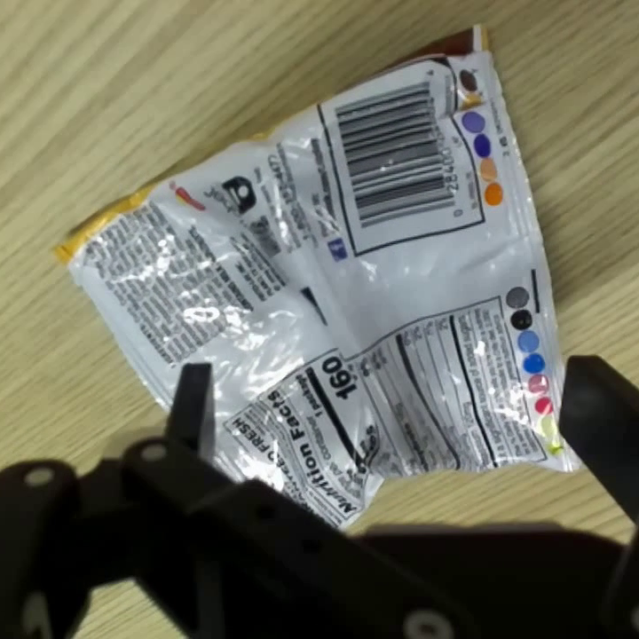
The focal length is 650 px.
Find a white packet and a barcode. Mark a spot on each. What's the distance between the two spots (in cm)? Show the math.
White packet: pixel (314, 284), depth: about 18.8 cm
Barcode: pixel (394, 154), depth: about 17.4 cm
Offset in the image plane: about 4.0 cm
Depth offset = 18.8 - 17.4 = 1.4 cm
Straight-line distance = sqrt(offset in the image plane^2 + depth offset^2) = sqrt(4.0^2 + 1.4^2) = 4.2 cm
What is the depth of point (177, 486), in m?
0.106
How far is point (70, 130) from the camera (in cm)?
18.5
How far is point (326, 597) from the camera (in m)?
0.075
